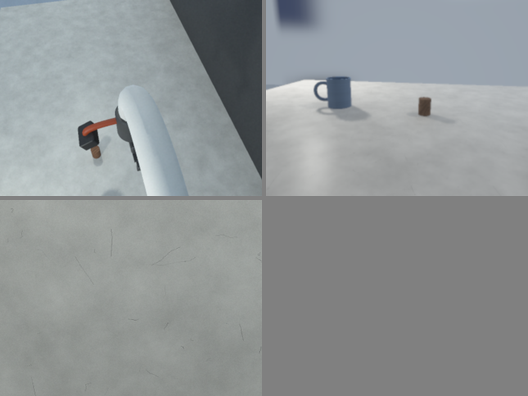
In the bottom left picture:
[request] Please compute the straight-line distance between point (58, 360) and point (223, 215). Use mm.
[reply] Approximately 172 mm.
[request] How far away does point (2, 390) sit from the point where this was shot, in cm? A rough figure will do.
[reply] Approximately 43 cm.
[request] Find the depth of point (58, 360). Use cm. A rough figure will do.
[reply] Approximately 41 cm.
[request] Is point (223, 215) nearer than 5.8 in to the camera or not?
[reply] No.
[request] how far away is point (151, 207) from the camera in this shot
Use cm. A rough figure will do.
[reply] Approximately 36 cm.
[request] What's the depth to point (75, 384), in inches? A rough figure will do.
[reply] Approximately 17 in.
